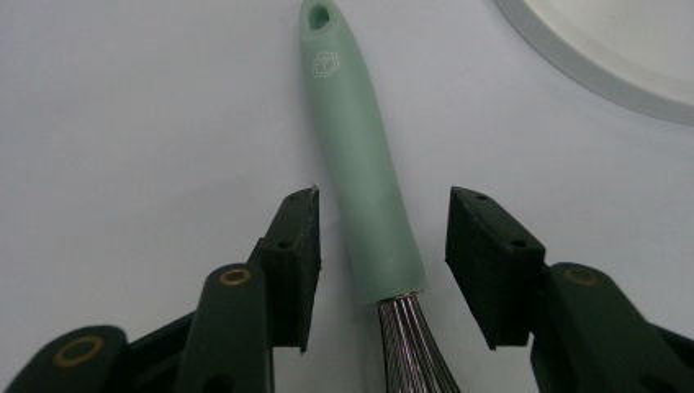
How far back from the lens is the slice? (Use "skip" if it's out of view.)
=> skip
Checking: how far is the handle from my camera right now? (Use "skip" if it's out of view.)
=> The depth is 0.117 m.
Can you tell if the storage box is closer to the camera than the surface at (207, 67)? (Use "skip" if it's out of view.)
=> skip
